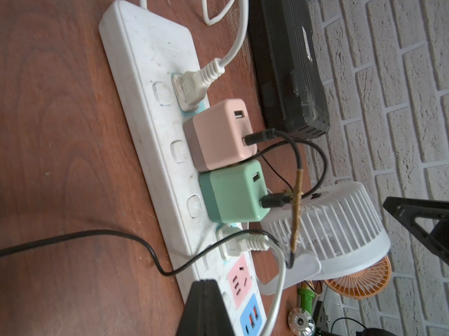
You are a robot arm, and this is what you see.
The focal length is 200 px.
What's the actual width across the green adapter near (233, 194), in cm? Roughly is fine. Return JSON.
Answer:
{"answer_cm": 5}
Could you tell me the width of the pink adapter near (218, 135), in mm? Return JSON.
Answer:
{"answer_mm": 50}
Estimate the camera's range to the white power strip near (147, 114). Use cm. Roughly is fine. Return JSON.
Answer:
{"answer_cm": 14}
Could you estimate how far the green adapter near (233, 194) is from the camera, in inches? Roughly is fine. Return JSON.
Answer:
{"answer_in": 6}
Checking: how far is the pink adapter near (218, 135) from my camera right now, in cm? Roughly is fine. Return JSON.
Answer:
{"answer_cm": 14}
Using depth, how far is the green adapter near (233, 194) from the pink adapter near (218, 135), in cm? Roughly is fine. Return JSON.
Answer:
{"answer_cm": 4}
